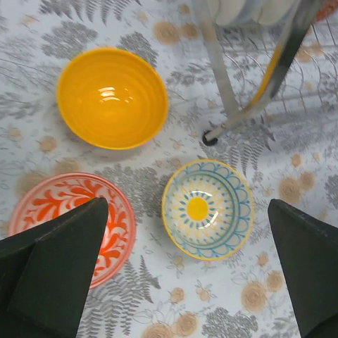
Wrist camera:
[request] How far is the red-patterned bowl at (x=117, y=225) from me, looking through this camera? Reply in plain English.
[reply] The range from the camera to the red-patterned bowl at (x=117, y=225) is 30.8 cm.
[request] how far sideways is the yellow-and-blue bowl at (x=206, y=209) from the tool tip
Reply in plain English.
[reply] With respect to the gripper tips, the lateral displacement of the yellow-and-blue bowl at (x=206, y=209) is 2.3 cm right.
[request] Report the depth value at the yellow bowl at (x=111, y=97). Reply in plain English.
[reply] From where the picture was taken, the yellow bowl at (x=111, y=97) is about 35.6 cm away.
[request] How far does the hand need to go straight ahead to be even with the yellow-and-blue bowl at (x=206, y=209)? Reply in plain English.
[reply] Projected onto the approach axis, the distance from the fingertips to the yellow-and-blue bowl at (x=206, y=209) comes to 12.3 cm.
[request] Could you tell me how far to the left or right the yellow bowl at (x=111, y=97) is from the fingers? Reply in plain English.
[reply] Measured sideways from the fingers, the position of the yellow bowl at (x=111, y=97) is 10.2 cm left.
